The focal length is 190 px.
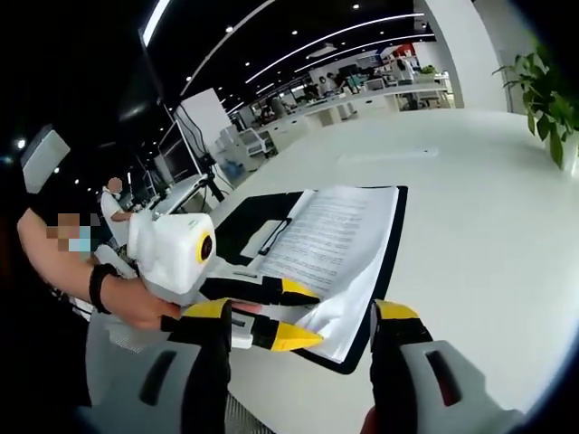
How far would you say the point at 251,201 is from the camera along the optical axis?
580 millimetres

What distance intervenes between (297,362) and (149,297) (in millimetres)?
163

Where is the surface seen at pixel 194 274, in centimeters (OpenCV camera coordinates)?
(-8.1, 4.2, 13.2)

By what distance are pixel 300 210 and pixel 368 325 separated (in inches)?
10.35

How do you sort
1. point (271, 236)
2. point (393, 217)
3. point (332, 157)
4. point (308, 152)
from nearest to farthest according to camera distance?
point (393, 217) → point (271, 236) → point (332, 157) → point (308, 152)

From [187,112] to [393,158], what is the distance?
4731 mm

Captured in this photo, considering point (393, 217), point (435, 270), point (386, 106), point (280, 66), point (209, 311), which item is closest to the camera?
point (209, 311)

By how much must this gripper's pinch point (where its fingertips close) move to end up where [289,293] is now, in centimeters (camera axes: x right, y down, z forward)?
(-1.3, 1.7, 7.2)

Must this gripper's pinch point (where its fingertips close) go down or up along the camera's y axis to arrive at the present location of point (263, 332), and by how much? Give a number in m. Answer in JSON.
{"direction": "down", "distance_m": 0.033}

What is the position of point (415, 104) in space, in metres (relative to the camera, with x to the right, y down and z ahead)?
(2.541, -2.509, 2.930)

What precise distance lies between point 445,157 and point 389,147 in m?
0.181

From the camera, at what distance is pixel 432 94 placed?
2445mm

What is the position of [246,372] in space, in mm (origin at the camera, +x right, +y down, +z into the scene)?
(-60, 179, 168)

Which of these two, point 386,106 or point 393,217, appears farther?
point 386,106

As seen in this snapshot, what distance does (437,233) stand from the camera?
0.207m

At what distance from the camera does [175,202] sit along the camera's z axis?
0.550m

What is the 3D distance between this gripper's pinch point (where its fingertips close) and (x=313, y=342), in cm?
5.8

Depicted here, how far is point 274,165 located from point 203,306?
2.524ft

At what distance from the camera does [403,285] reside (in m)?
0.183

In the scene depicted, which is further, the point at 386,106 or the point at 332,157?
the point at 386,106

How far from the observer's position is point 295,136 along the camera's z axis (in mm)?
2687

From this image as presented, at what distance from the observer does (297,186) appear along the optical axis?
0.514 metres

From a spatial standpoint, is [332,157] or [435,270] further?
[332,157]

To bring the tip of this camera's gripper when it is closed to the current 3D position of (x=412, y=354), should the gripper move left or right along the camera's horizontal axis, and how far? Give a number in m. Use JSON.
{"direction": "right", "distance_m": 0.042}

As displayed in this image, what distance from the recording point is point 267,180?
2.202ft

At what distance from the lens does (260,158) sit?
135.75 inches

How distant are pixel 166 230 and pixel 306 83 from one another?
5.808 m
